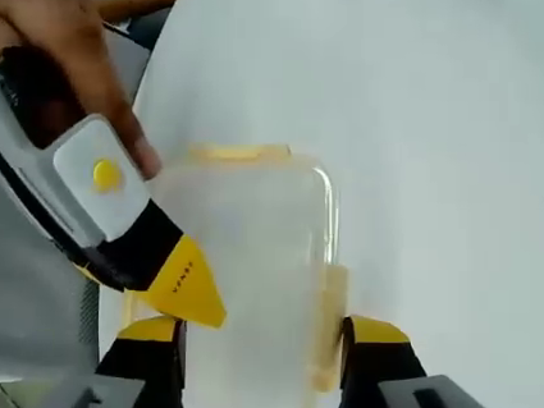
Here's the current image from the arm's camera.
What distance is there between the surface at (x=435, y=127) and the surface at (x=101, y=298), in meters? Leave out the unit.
0.353
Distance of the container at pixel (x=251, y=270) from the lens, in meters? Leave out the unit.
0.199
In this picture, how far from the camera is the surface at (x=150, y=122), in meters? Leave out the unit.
0.267
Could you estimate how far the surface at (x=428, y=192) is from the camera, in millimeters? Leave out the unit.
186
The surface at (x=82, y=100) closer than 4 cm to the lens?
no
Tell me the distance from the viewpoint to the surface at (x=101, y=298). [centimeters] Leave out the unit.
21.9
